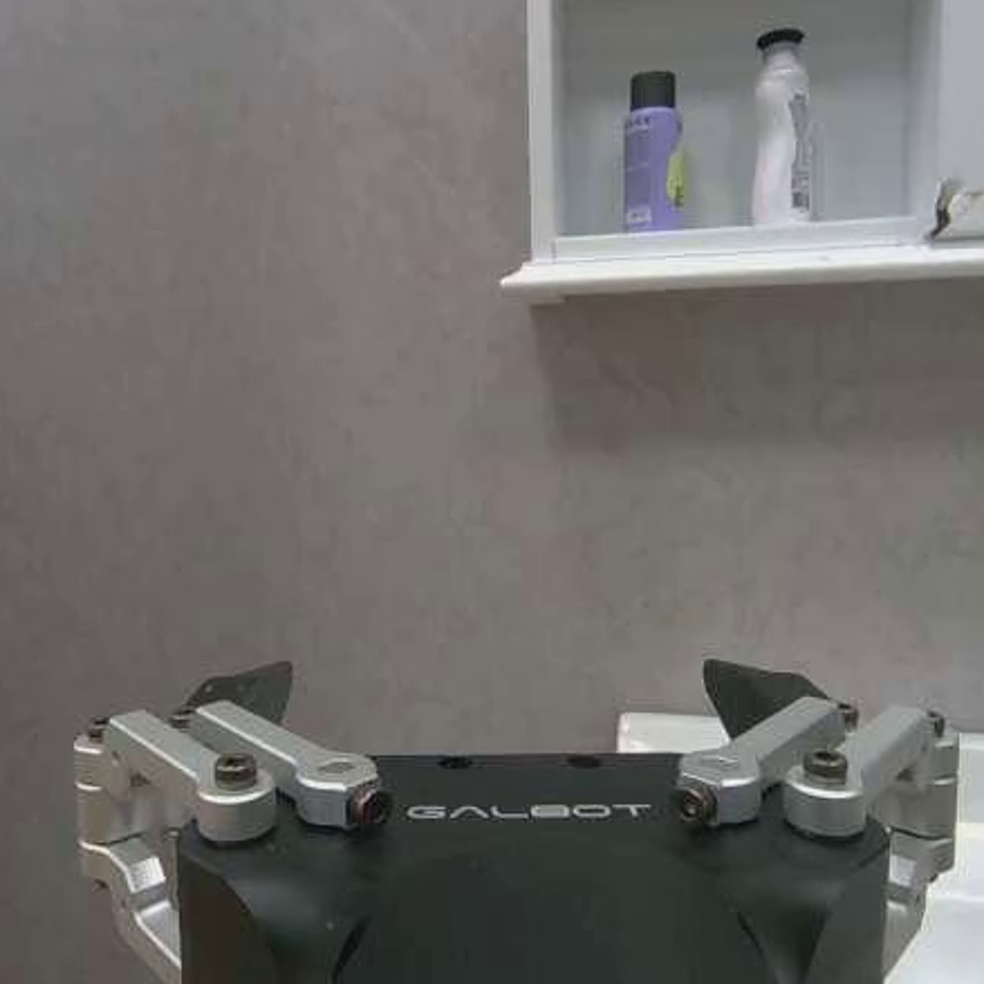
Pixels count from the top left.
(1) How far away from the viewer does the white bottle located at <781, 93> sit?
Solution: The camera is 55.5 centimetres from the white bottle located at <781, 93>.
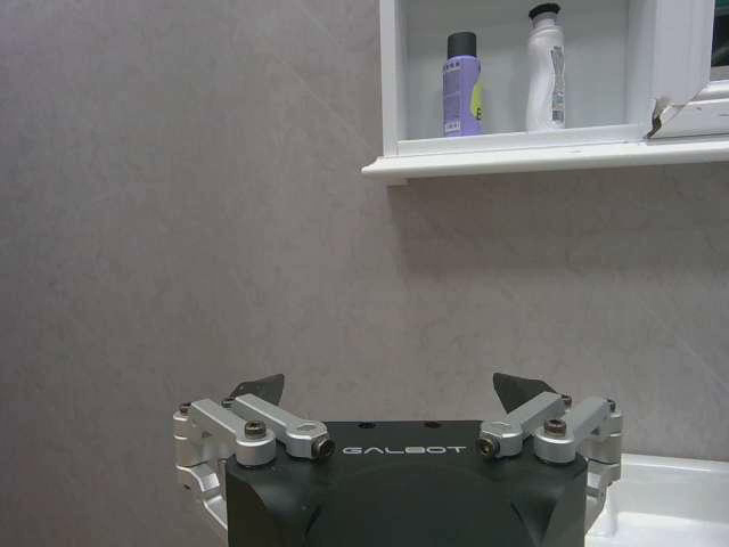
(2) How far away from the viewer does the purple bottle located at <461, 68> sit?
Solution: The camera is 44.3 centimetres from the purple bottle located at <461, 68>.
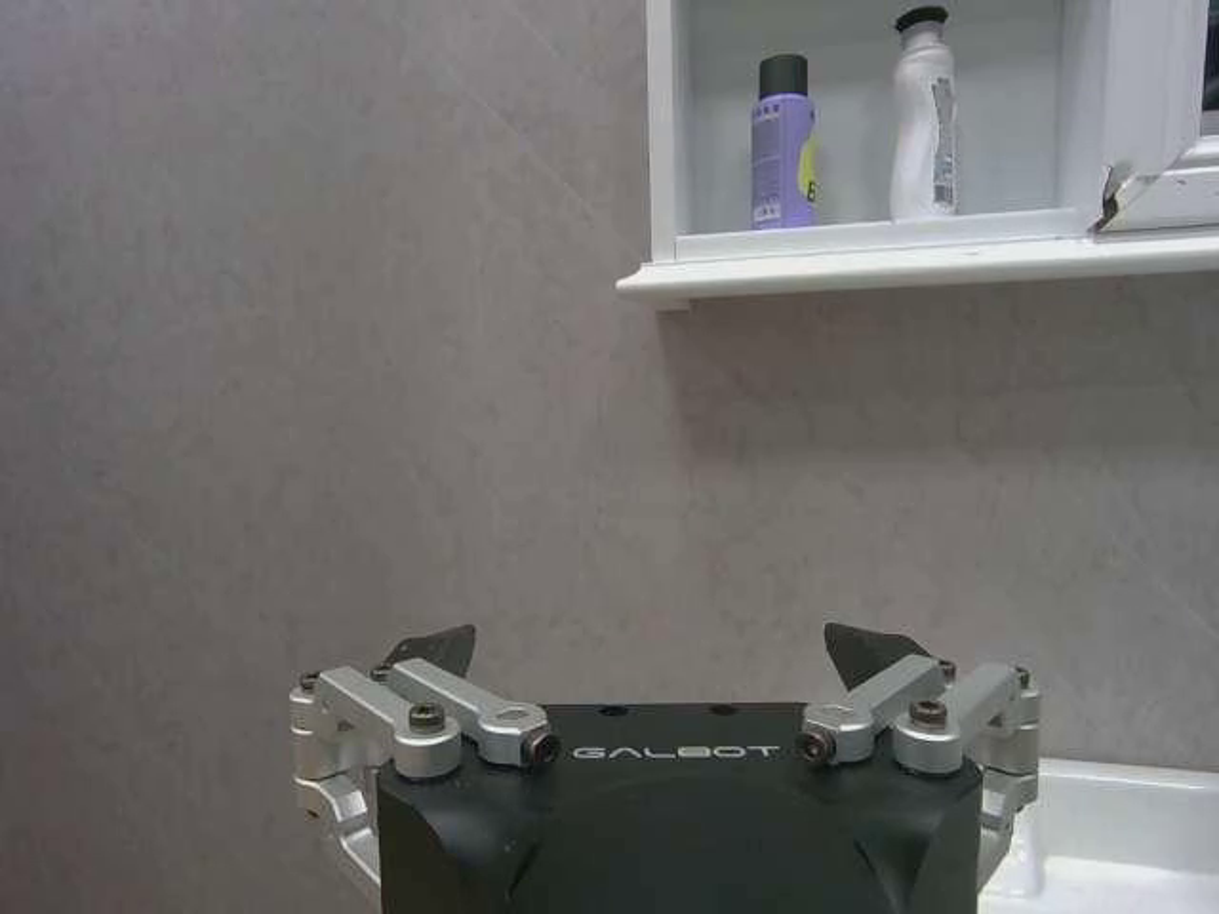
(3) How far away from the viewer does the white washbasin sit?
Solution: The camera is 55.6 centimetres from the white washbasin.
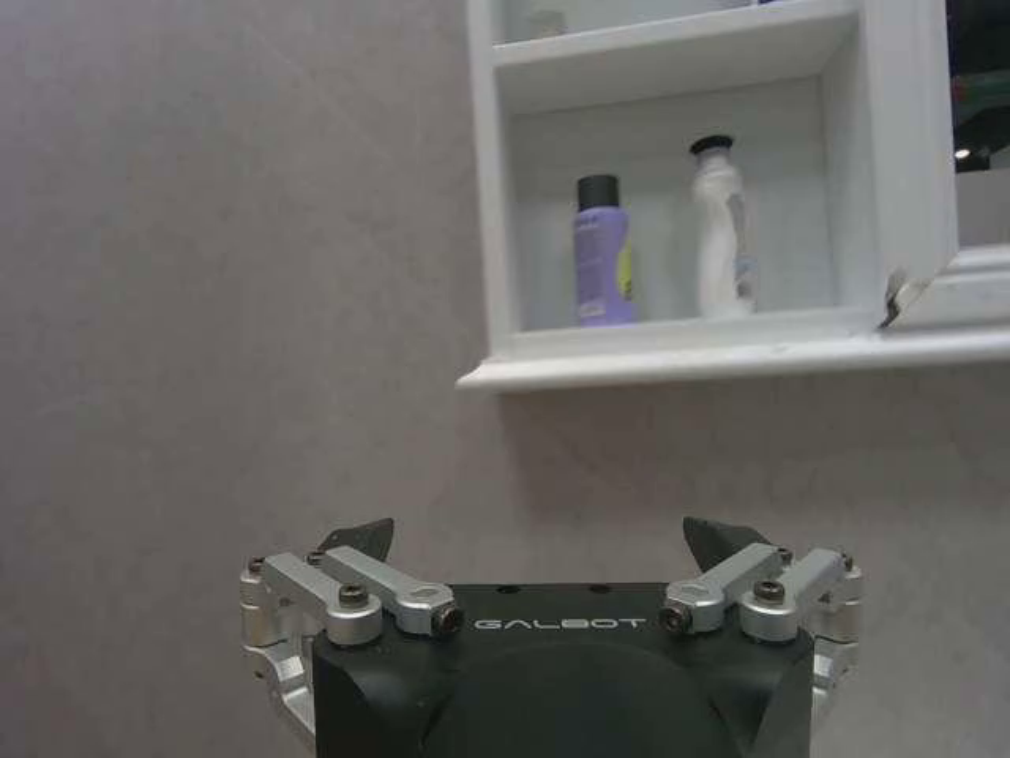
(4) How far away from the viewer does the small purple bottle located at <602, 221> sit?
Solution: The camera is 42.2 centimetres from the small purple bottle located at <602, 221>.
